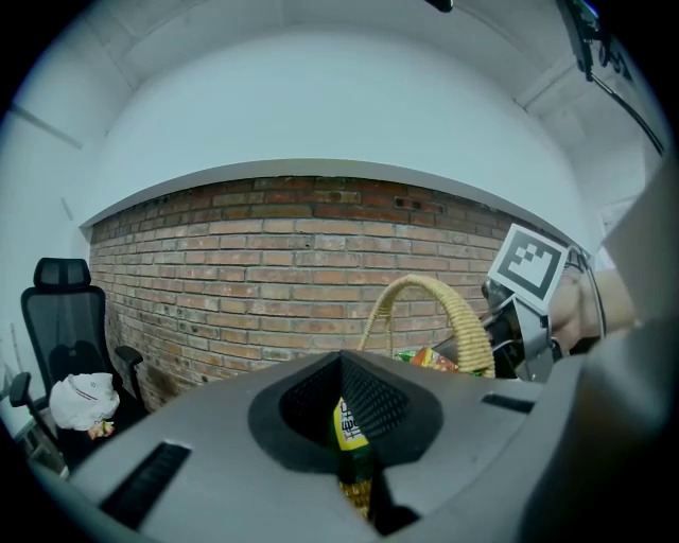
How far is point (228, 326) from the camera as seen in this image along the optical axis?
524 millimetres

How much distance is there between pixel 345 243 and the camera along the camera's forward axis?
558 mm

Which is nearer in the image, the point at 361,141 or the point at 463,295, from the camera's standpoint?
the point at 361,141

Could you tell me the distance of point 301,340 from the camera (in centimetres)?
54.1

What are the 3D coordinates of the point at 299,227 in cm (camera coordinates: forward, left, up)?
(54.8, 13.4, 15.9)

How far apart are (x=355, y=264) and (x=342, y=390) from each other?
0.476 m

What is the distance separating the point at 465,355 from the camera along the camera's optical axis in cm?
6.9

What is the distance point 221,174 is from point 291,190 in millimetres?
262

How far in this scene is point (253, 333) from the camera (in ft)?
1.739

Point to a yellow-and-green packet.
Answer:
(347,422)

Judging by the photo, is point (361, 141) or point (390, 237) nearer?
point (361, 141)

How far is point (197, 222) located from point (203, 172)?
21.6 cm

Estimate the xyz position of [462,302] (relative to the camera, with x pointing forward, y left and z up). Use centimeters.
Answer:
(8.2, -7.5, -1.8)

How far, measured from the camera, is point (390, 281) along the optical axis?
0.565 metres

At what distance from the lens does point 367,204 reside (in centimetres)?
56.4

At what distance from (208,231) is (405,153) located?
77.1 centimetres

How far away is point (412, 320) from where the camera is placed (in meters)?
0.568

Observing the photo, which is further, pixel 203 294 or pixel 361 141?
pixel 203 294
